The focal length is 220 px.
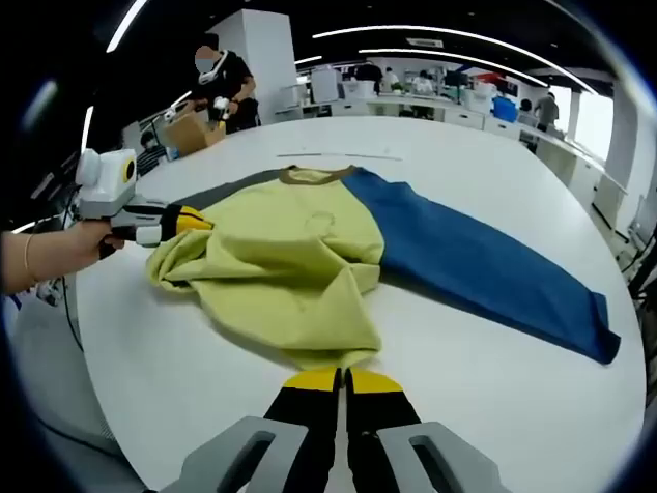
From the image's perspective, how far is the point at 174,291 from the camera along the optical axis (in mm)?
194

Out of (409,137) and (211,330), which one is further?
(409,137)

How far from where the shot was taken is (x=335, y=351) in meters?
0.120

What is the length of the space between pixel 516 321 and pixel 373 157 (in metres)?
0.367

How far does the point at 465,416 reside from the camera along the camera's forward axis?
3.15 inches

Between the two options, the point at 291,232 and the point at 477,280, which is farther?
the point at 291,232

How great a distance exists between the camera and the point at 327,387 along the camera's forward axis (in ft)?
0.258

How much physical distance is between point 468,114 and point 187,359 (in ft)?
7.805

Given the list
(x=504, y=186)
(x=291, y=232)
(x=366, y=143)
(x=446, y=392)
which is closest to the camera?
(x=446, y=392)

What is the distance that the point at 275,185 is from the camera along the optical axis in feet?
1.105

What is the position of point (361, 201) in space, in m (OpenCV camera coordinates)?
(0.039, -0.055, 0.260)

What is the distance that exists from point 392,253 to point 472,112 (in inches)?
87.23

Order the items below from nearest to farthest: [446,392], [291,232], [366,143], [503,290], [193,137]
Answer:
1. [446,392]
2. [503,290]
3. [291,232]
4. [366,143]
5. [193,137]

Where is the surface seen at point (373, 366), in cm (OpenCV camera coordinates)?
(2.7, 7.3, 11.9)

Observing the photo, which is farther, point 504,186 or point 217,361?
point 504,186

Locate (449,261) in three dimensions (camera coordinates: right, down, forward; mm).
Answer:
(106, 12, 172)

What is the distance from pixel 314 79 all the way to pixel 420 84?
3763 millimetres

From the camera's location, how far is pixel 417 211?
0.753ft

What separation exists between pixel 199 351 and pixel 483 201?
0.367 m

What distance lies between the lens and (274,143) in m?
0.632

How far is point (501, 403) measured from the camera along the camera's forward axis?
0.077 metres

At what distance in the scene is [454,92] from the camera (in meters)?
3.695

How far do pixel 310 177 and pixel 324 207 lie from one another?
0.336ft
